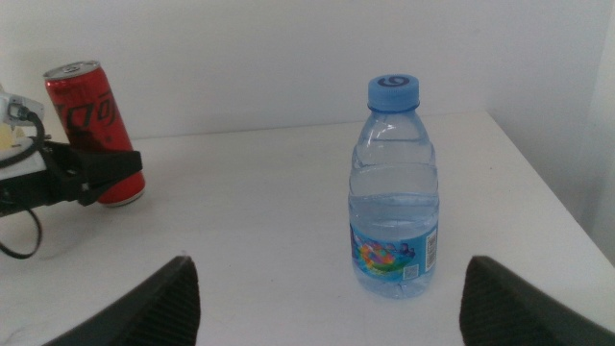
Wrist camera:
Q: What is the two-direction offset between the gripper axis and the blue cap, in meters? Use a full sentence.
A: Aligning the claw with the blue cap in the gripper's own frame takes 0.041 meters to the right and 0.029 meters up.
Q: Depth of the blue cap from the viewer, in meters? Use a full sentence.
A: The camera is separated from the blue cap by 0.252 meters.
Q: Figure out the three-component gripper-frame offset to the red can. Report lengths in meters. Use a full sentence.
A: In gripper coordinates, the offset from the fingertips to the red can is 0.225 meters to the left, 0.003 meters up and 0.316 meters forward.
Q: Along the tool's pointing axis, how far past the tip is the bottle, in meters? Use a full sentence.
A: Moving straight along its axis, the tool tip reaches the level of the bottle after 0.162 meters.
Q: side-to-side offset of the bottle from fingertips
Report lengths in meters. Use a full sentence.
A: To be in line with the bottle, the fingertips should slide 0.050 meters to the right.
